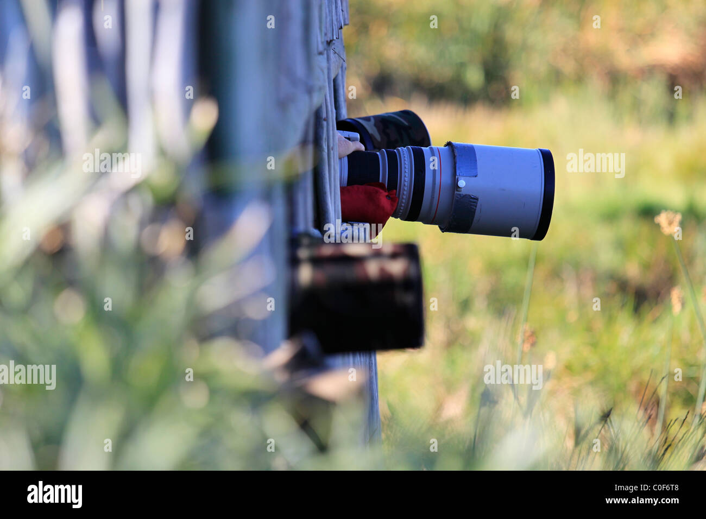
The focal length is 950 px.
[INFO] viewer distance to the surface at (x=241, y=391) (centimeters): 87.8
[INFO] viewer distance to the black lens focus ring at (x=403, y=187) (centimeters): 144.4
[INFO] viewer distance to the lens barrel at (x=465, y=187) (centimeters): 141.3
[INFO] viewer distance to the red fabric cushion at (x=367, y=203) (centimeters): 136.1
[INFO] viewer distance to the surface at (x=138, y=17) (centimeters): 98.6
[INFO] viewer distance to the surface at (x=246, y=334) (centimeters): 97.3
